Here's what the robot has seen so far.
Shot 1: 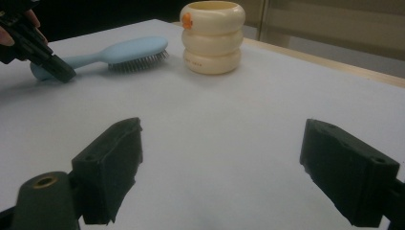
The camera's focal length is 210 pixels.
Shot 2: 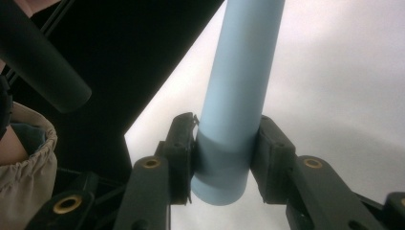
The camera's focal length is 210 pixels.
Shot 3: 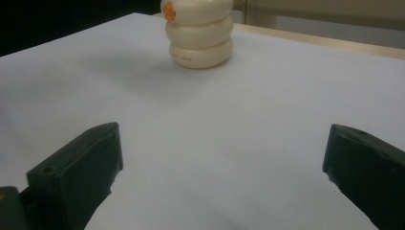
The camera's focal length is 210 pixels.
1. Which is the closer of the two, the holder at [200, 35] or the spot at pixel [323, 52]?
the holder at [200, 35]
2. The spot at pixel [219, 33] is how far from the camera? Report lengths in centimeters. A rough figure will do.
29cm
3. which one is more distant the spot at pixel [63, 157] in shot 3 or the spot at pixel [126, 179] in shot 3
the spot at pixel [126, 179] in shot 3
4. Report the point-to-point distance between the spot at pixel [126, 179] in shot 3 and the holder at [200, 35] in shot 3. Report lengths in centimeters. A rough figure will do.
20cm
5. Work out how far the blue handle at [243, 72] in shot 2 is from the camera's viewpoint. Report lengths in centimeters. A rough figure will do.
8cm
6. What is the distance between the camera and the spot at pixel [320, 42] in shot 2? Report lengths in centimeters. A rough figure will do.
18cm
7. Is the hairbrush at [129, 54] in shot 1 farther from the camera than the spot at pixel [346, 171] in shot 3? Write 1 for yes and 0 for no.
1
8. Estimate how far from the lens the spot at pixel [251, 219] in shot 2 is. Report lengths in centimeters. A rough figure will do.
14cm
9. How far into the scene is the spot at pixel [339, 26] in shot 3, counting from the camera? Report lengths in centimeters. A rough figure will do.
139cm
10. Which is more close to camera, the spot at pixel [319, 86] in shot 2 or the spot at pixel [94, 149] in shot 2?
the spot at pixel [319, 86] in shot 2
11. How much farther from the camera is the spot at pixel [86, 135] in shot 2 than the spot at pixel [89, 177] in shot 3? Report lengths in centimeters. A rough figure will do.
63cm
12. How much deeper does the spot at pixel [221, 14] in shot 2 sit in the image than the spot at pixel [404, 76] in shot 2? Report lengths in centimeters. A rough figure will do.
29cm
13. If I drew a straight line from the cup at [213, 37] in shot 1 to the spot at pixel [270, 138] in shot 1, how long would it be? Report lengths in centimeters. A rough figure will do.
18cm
